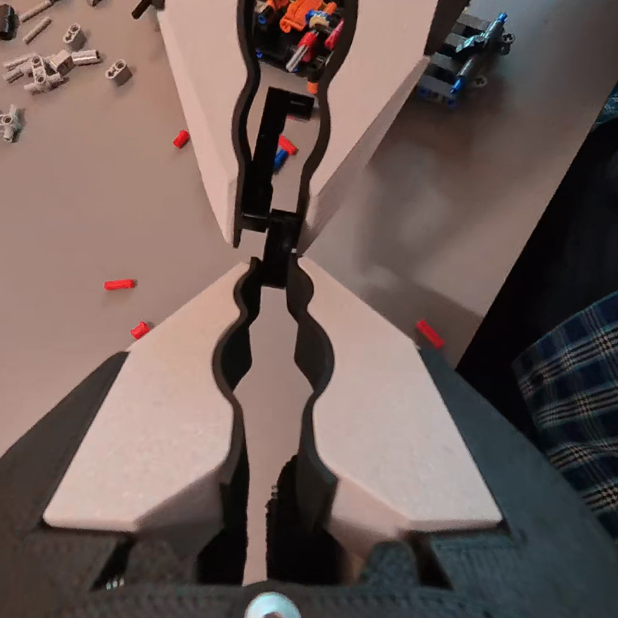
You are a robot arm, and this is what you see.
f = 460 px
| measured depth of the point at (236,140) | 12.2 centimeters |
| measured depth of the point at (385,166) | 24.7 centimeters |
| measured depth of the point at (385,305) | 22.6 centimeters |
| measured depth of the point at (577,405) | 20.4 centimeters |
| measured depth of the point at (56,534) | 6.0 centimeters |
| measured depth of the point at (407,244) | 23.4 centimeters |
